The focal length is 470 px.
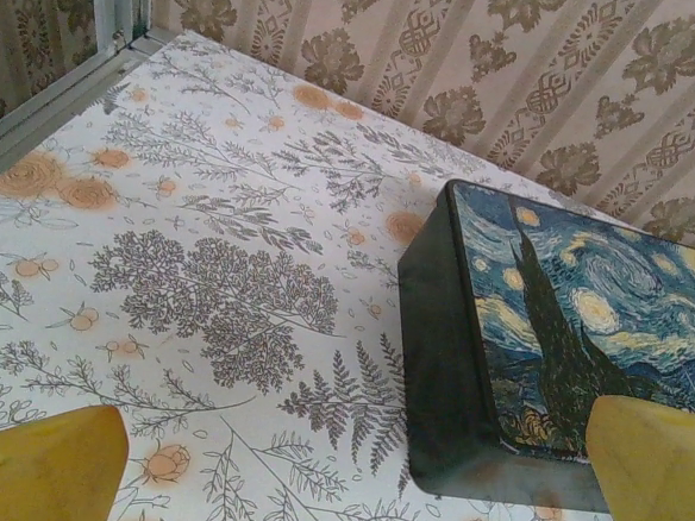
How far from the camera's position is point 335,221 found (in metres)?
0.372

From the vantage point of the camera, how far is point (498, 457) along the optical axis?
0.675 ft

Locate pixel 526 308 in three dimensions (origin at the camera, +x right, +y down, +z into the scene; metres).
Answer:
(0.098, 0.026, 0.255)

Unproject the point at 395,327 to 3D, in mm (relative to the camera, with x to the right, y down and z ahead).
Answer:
(34, 47, 327)

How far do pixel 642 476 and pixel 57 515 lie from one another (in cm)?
10.0

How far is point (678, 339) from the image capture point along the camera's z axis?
0.280 m

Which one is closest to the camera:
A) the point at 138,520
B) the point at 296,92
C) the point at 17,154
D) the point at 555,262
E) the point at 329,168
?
the point at 138,520

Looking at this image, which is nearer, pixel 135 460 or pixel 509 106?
pixel 135 460

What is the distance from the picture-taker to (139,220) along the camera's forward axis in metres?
0.313

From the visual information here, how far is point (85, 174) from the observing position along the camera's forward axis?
32.1 cm

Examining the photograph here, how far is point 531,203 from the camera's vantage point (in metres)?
0.320

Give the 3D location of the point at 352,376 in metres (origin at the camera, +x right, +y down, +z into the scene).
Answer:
(0.003, 0.073, 0.292)

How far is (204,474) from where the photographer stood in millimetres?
232

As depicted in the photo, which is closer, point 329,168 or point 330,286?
point 330,286

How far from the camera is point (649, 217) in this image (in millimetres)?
527

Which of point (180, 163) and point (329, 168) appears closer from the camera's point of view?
point (180, 163)

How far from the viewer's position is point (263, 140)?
15.97 inches

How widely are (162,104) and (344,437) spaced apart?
31.0 cm

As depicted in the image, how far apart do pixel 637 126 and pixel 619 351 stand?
30.8 cm

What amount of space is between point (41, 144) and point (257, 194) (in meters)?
0.156

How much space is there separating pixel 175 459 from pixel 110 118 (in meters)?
0.270

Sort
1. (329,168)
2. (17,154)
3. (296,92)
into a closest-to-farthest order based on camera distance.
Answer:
(17,154) → (329,168) → (296,92)

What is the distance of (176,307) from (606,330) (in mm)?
254
